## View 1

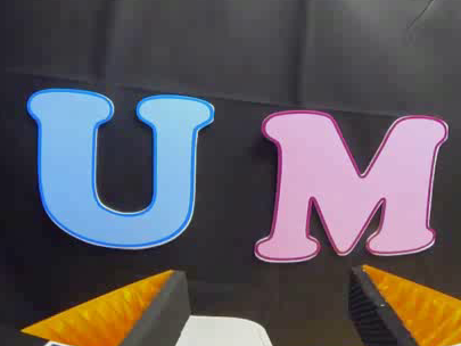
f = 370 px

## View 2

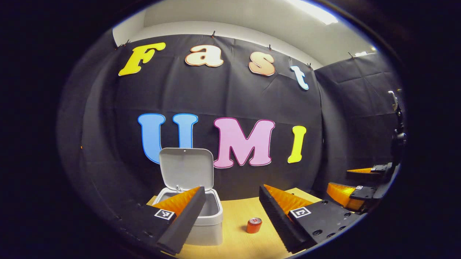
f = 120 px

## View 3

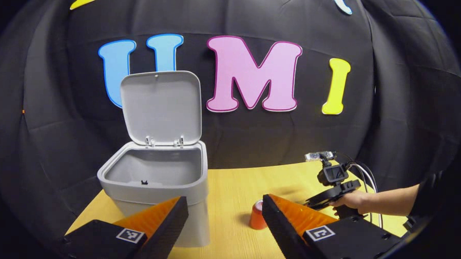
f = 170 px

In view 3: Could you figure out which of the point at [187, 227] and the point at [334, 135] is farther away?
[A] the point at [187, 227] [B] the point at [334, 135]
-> B
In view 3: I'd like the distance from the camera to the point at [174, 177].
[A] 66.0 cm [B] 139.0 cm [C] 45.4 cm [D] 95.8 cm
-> C
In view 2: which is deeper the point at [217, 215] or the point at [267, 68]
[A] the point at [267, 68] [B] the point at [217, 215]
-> A
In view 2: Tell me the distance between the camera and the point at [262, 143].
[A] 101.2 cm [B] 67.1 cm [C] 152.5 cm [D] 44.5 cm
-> B
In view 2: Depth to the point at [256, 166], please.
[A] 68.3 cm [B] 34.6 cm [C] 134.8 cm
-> A
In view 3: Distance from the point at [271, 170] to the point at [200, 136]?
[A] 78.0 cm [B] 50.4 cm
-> B
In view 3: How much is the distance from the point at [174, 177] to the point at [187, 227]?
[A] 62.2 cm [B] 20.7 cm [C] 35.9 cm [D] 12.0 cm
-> B
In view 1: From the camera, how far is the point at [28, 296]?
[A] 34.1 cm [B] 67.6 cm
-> B
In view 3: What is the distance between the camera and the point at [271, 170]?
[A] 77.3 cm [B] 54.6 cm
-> A
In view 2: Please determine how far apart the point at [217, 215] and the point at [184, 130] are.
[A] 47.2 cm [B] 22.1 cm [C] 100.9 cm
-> A
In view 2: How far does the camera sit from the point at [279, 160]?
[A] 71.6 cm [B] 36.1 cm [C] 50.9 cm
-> A
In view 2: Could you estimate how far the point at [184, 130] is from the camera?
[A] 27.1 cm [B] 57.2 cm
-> B
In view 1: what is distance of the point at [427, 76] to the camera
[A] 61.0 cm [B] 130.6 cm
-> A
